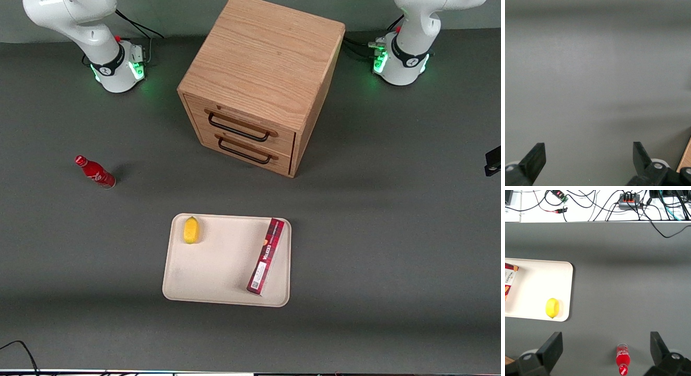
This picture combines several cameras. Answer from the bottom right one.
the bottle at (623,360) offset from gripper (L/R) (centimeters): 4 to the right
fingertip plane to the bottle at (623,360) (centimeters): 31
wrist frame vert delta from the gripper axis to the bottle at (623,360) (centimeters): 24 down
